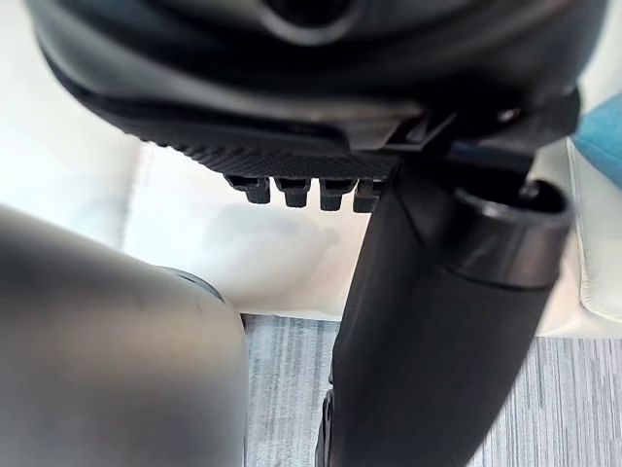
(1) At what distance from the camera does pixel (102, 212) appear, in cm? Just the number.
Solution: 19.4
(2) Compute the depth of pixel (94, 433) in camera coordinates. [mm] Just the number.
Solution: 72
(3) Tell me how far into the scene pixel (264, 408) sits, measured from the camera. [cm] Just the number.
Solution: 57.0
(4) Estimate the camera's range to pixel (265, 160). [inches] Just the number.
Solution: 2.5
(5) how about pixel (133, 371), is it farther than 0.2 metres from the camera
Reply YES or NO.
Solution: NO.
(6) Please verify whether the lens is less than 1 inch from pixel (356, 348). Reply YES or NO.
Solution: NO.
